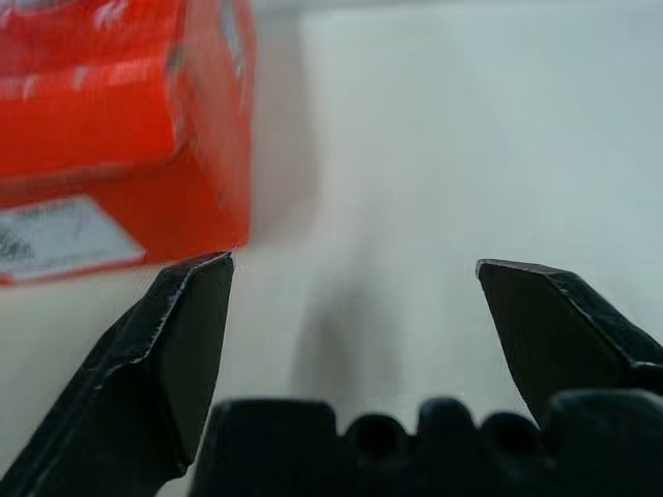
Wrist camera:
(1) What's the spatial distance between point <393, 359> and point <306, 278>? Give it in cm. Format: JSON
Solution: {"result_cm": 4.4}
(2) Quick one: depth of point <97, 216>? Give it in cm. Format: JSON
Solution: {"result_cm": 13.2}
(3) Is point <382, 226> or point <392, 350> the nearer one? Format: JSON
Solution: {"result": "point <392, 350>"}
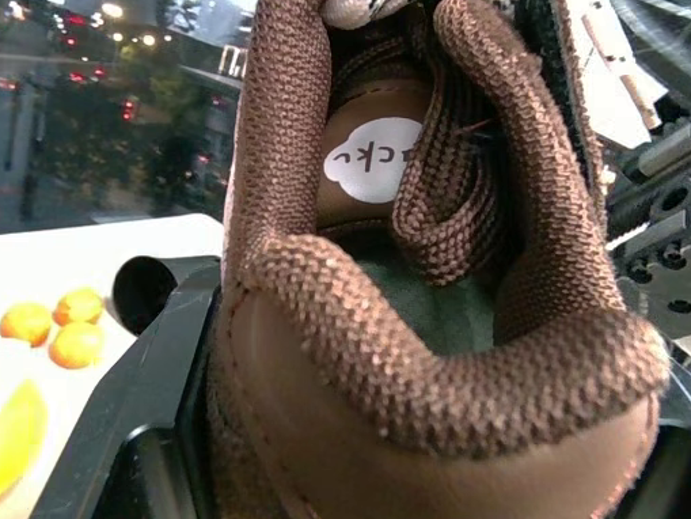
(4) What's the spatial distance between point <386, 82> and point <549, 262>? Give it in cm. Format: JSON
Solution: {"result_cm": 3.9}
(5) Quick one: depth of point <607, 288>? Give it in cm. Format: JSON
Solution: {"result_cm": 6.1}
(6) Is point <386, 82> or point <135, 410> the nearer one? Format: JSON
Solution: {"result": "point <135, 410>"}
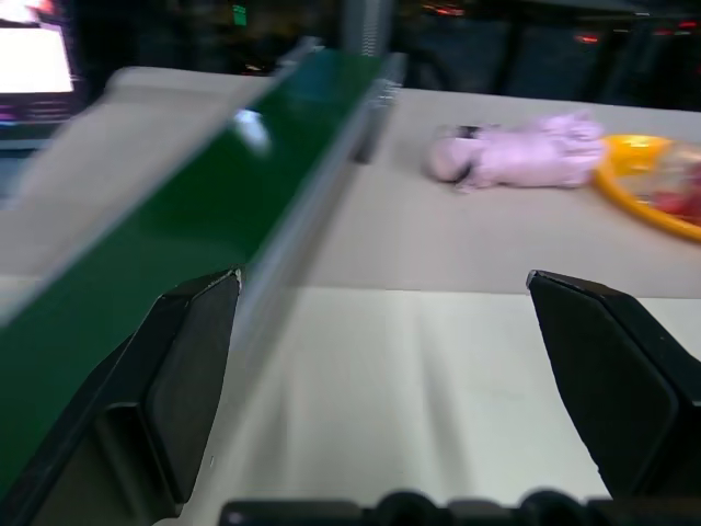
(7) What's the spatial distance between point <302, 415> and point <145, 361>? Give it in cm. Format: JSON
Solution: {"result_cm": 16.6}
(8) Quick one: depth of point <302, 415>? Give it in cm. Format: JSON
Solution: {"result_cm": 21.8}
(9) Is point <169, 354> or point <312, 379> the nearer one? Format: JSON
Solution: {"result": "point <169, 354>"}
